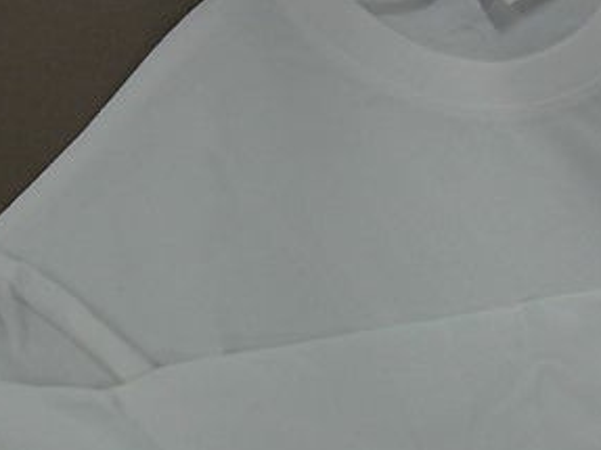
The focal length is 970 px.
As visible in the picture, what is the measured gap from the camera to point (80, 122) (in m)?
0.358

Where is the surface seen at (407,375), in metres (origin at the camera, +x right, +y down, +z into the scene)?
(0.038, 0.054, 0.349)

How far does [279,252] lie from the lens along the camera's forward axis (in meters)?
0.355

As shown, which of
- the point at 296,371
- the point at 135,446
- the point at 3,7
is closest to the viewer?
the point at 135,446

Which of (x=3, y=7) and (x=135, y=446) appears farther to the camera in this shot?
(x=3, y=7)

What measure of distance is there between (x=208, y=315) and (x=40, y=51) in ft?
0.389

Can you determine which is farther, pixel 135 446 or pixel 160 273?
pixel 160 273

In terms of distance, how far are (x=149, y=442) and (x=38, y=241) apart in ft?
0.265

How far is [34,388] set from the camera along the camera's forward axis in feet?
1.049

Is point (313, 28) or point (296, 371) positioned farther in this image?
point (313, 28)

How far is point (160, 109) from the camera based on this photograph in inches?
14.32

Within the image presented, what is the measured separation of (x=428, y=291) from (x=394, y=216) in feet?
0.102

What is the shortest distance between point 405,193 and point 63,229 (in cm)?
12.8

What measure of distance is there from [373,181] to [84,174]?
10.8 cm

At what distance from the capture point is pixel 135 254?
34.4cm

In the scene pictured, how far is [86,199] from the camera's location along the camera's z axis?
347mm

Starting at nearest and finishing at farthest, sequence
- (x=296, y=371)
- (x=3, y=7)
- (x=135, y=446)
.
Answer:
(x=135, y=446) → (x=296, y=371) → (x=3, y=7)

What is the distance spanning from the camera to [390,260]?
36.2cm

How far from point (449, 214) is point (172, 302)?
0.362ft

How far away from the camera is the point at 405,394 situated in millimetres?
347

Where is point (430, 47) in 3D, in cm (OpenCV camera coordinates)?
(5.1, -7.1, 39.4)

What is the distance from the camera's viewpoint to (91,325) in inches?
13.07

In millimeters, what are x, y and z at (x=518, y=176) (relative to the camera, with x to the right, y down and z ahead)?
(84, -18, 383)
